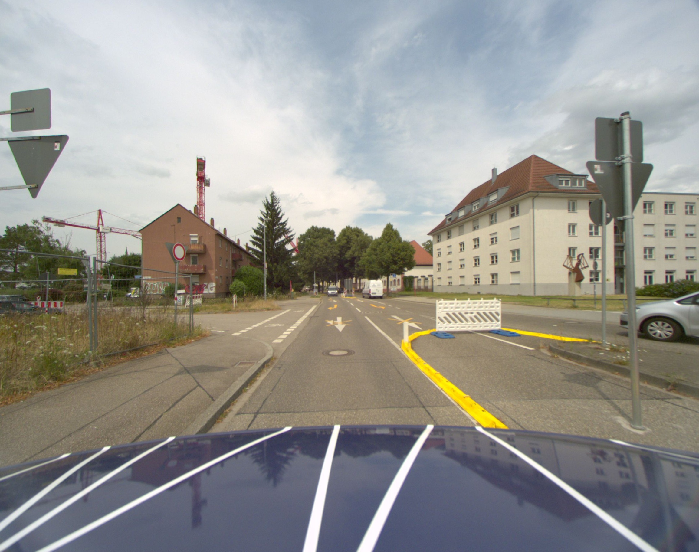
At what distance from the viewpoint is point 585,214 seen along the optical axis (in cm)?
3313

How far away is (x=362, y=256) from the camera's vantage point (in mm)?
62676

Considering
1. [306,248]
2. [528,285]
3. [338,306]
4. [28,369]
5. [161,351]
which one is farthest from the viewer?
[306,248]

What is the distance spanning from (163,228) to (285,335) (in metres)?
35.7

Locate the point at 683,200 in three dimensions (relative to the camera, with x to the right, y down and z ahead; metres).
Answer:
(40.12, -9.01, 35.49)

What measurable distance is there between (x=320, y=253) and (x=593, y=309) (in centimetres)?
4689

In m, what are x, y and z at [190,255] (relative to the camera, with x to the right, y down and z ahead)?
(-21.60, -2.74, 36.46)

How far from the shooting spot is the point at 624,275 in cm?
3464

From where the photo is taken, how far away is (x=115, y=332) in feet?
17.5

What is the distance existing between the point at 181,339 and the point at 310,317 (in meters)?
8.54

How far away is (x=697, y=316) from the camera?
686cm

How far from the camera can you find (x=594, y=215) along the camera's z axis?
33.4m

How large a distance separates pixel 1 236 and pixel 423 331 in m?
95.3

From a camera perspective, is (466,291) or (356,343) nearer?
(356,343)

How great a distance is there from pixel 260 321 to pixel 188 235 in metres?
29.1

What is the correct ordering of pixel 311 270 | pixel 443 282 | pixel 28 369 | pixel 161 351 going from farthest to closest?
1. pixel 311 270
2. pixel 443 282
3. pixel 161 351
4. pixel 28 369

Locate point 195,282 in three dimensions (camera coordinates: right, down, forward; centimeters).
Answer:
(-2109, 95, 3682)

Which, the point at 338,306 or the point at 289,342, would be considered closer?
the point at 289,342

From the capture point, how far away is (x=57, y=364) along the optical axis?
4.18 meters

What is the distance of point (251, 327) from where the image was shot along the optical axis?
1208cm

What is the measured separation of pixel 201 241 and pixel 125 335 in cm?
3538

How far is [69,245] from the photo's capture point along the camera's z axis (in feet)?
146
